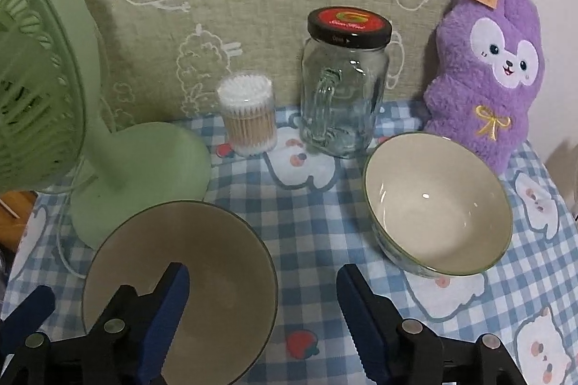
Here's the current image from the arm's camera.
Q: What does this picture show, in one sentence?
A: A robot gripper's dark jaws reach over a checkered tablecloth holding two bowls, a glass jar, a tub of cotton swabs, a purple plush toy and a green fan.
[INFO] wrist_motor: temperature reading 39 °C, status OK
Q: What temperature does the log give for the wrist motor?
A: 39 °C
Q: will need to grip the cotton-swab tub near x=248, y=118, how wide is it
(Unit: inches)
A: 2.1 inches.
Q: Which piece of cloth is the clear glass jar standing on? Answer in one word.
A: Tablecloth
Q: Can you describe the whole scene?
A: A surface covered with a blue and white checkered cloth, printed with cartoon animals and strawberries, holds several household items. A light green fan stands on the left, a tub of cotton swabs and a glass jar with a dark-rimmed red lid are at the back, and a purple plush toy is at the right. Two bowls sit nearer the camera, with dark gripper parts along the bottom edge.
